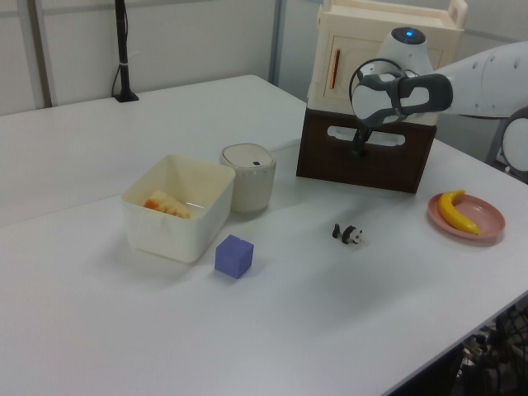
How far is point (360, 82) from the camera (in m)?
0.975
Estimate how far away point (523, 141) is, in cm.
62.4
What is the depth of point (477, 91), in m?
0.759
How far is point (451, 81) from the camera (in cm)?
79.0
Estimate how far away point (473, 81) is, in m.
0.763
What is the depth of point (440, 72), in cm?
80.7
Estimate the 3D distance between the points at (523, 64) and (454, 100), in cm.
12.3
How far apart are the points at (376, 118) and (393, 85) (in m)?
0.083
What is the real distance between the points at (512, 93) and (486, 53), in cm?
9.4
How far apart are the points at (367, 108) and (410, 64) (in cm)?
12.8
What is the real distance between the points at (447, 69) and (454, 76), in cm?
2.1
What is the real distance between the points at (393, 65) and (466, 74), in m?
0.254
